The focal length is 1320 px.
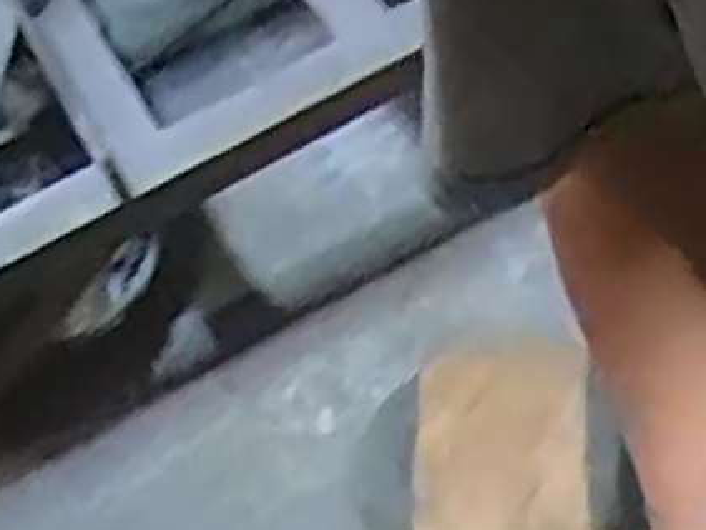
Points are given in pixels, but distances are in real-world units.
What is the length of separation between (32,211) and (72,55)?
0.21 metres

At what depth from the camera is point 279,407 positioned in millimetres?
1361

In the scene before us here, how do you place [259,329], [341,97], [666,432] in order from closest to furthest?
[666,432]
[341,97]
[259,329]

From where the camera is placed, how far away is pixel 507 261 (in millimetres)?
1407

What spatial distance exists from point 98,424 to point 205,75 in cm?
39.6

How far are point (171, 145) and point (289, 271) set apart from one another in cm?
23.1

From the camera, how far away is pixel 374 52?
4.152 ft

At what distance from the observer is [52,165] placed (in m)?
1.42

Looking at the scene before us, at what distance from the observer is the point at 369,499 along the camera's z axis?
112.2cm

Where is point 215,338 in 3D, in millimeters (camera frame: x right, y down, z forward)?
(-143, 76, 1391)

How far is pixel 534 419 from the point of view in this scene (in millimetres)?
1160

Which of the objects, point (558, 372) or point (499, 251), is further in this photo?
point (499, 251)

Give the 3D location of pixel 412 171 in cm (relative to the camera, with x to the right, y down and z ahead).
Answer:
(6.5, -10.1, 143.0)

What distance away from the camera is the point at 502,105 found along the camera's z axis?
0.39 metres

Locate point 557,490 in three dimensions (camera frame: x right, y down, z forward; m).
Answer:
(0.178, 0.196, 1.139)

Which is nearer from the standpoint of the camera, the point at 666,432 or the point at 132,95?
the point at 666,432

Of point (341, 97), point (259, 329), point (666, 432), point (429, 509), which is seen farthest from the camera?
point (259, 329)

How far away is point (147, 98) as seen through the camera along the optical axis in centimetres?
142.1

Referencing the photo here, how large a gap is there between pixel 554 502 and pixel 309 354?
0.34m

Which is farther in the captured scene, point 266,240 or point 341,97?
point 266,240

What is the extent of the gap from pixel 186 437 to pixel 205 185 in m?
0.30

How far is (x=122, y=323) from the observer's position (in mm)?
1380

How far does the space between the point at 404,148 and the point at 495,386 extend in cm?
37.9
